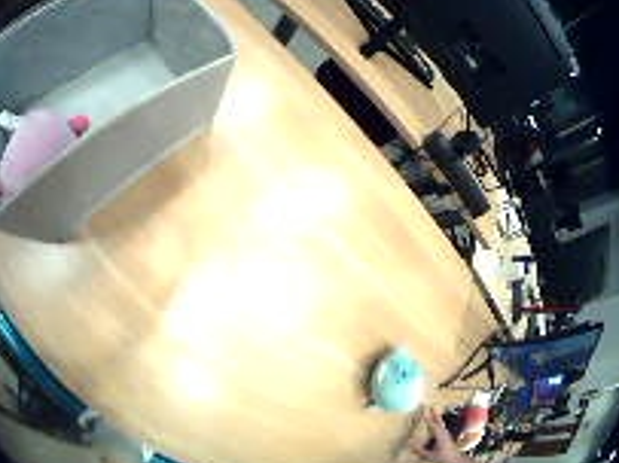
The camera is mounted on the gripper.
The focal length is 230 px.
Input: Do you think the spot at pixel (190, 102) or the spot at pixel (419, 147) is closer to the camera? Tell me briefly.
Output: The closer one is the spot at pixel (190, 102).
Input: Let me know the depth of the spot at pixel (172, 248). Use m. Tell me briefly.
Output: About 0.30 meters from the camera.
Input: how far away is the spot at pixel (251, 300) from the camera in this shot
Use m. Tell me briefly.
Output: The spot at pixel (251, 300) sits about 0.35 meters away.
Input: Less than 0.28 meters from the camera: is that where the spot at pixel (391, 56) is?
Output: No
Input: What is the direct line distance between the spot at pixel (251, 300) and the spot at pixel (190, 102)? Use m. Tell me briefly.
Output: Roughly 0.29 meters in a straight line.
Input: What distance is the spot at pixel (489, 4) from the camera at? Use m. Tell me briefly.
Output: 0.26 meters, roughly.
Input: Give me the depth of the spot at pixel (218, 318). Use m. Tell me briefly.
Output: Approximately 0.33 meters.
